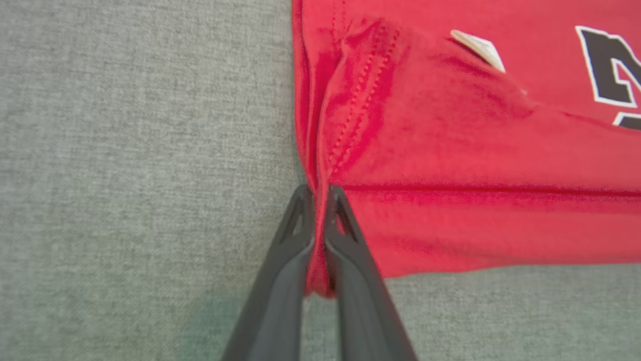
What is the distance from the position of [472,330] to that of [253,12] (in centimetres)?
13.9

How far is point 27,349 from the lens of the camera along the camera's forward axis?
0.081m

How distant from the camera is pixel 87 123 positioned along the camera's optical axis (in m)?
0.095

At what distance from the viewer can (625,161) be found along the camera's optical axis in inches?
5.55

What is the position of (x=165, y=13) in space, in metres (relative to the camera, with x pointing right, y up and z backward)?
(-0.055, 0.060, -0.109)

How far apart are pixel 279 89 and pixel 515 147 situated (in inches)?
3.68

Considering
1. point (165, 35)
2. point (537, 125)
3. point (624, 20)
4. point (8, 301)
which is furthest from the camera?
point (624, 20)

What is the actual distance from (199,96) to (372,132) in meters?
0.060

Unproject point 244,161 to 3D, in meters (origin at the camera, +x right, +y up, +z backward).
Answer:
(-0.025, 0.006, -0.104)

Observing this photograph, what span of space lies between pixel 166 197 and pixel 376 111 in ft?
0.244

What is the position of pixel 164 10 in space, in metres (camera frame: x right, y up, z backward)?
(-0.056, 0.061, -0.110)

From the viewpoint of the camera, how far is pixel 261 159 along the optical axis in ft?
0.345

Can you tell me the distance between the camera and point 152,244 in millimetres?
93

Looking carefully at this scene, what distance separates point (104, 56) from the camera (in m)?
0.101

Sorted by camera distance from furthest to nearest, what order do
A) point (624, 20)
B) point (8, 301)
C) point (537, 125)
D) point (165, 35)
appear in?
point (624, 20) → point (537, 125) → point (165, 35) → point (8, 301)

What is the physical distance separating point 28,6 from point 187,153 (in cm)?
7.6

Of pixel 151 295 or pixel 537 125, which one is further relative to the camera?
pixel 537 125

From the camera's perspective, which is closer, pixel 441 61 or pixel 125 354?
pixel 125 354

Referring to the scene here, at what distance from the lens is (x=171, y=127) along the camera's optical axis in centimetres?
10.1

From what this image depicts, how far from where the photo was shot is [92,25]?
10.2 cm

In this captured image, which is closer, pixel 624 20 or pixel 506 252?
pixel 506 252

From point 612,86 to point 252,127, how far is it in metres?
0.171

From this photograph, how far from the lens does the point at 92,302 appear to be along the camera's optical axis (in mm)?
86
